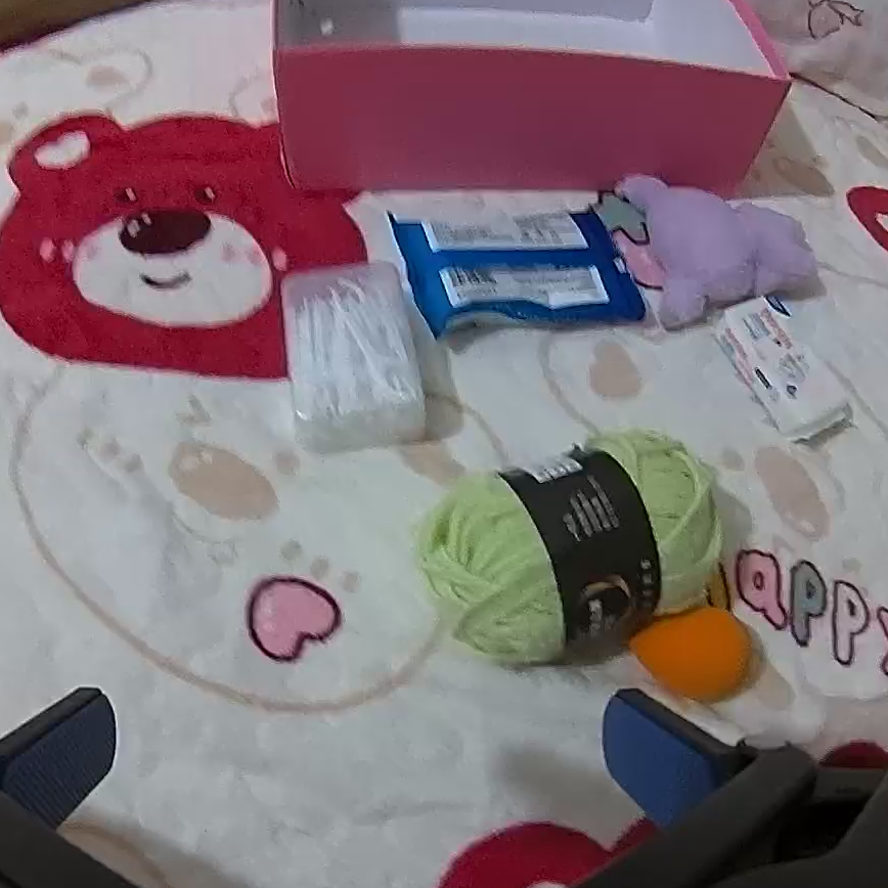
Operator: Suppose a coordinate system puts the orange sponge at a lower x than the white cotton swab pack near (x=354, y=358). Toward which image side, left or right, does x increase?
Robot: Left
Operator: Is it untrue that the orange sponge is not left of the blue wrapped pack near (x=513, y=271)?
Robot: No
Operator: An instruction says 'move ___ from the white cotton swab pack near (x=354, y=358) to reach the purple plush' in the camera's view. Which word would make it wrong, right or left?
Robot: Left
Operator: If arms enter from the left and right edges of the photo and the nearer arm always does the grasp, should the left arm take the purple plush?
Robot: No
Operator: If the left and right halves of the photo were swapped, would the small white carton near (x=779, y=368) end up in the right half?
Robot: No
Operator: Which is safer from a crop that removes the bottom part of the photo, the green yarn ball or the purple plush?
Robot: The purple plush
